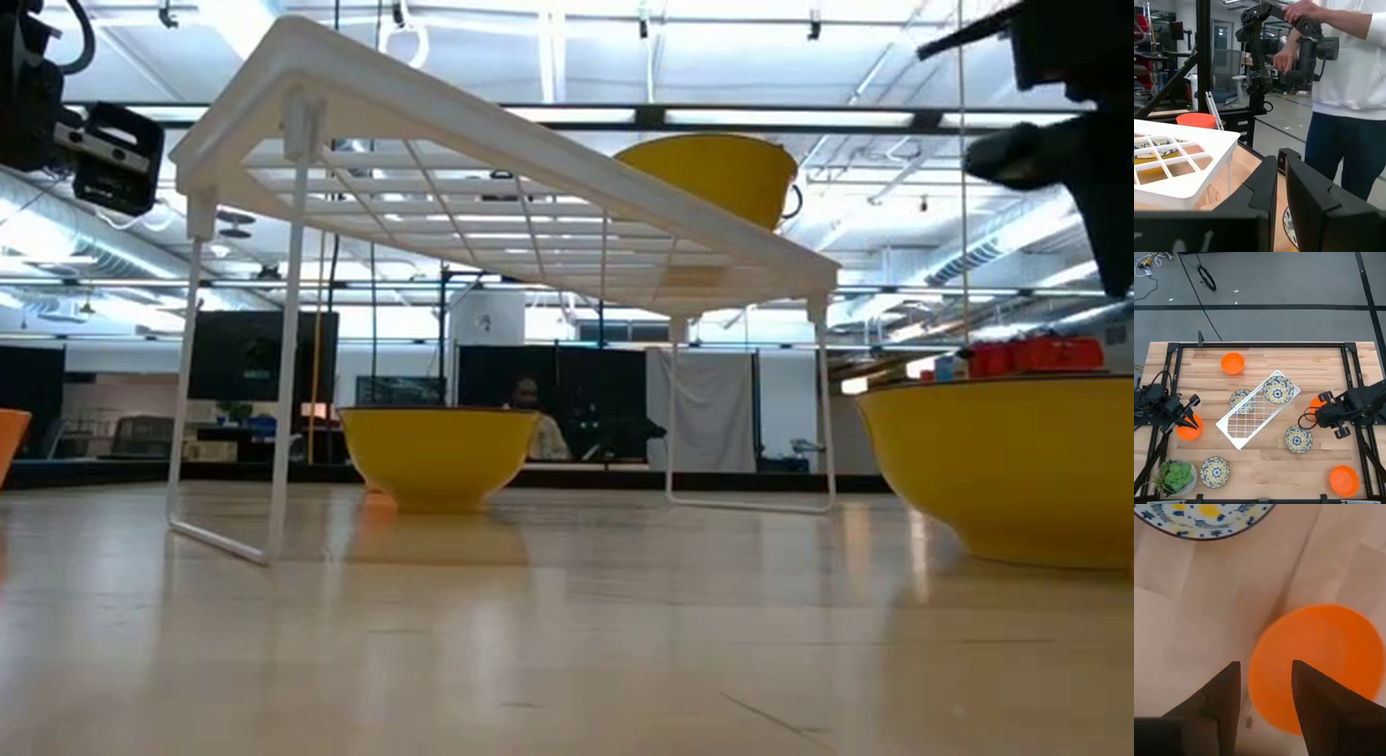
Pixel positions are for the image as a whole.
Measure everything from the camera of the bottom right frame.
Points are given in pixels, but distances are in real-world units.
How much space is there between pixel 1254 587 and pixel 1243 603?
0.017m

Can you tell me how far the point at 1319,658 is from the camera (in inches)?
9.13

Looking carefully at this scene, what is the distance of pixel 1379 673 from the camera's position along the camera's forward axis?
0.672 feet

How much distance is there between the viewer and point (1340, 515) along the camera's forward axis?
0.206m

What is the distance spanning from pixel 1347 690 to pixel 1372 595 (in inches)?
7.08

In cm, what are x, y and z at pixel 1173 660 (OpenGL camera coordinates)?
(-8.2, -2.9, -21.0)

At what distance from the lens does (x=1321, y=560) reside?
0.694 feet

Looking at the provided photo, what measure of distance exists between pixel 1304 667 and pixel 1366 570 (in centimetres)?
16.5

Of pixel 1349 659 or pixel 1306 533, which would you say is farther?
pixel 1349 659

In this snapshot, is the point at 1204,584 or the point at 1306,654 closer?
the point at 1204,584

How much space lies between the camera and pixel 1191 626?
0.674 ft

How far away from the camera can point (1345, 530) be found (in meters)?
0.209

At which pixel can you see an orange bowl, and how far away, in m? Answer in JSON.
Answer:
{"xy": [1325, 641], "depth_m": 0.228}

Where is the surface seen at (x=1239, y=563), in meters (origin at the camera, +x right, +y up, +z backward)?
(-0.018, 0.059, -0.200)

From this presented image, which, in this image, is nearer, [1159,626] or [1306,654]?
[1159,626]

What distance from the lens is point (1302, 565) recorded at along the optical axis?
21.0 centimetres

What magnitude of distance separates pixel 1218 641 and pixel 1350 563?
0.468ft

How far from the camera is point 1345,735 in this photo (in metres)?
0.062
